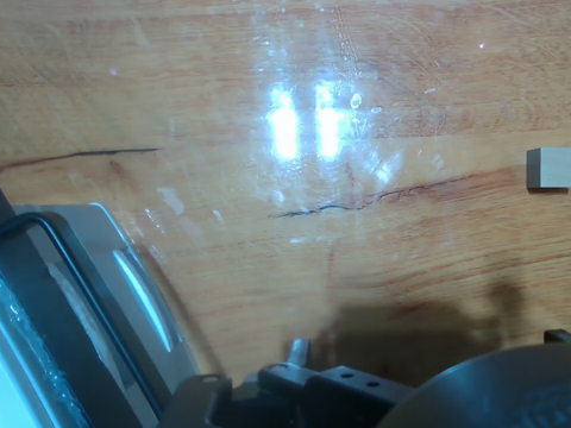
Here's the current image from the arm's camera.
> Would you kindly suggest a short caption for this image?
Robot's view of a workspace
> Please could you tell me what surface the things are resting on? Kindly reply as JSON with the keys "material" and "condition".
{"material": "wood", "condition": "cracked and marked"}
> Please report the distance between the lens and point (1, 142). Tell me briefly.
Roughly 447 mm from the viewpoint.
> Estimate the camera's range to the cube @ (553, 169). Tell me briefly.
Looks like 382 mm.
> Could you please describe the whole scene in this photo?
A wooden surface with dark cracks and bright light reflections fills most of the view. A small grey block sits at the right edge, and part of a clear container with a dark rim shows at the lower left. Dark parts of what looks like a gripper stretch along the bottom, casting a shadow on the wood.
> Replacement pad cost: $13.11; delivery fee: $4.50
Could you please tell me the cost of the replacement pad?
$13.11
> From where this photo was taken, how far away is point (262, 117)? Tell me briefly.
428 mm, roughly.
